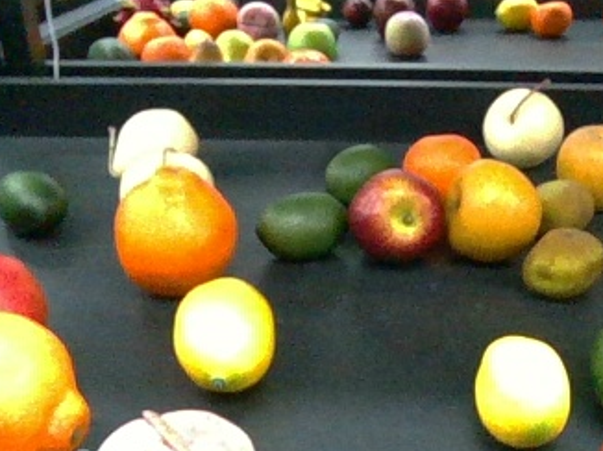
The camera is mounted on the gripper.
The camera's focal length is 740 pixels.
> Q: distance between the dark shelf near [356, 348] and the lemon near [522, 390] in m? Just the number.
0.157
> Is the lemon near [522, 390]'s width under 0.039 metres?
No.
> How far back from the lens is the lemon near [522, 390] in m? Just the number.
0.424
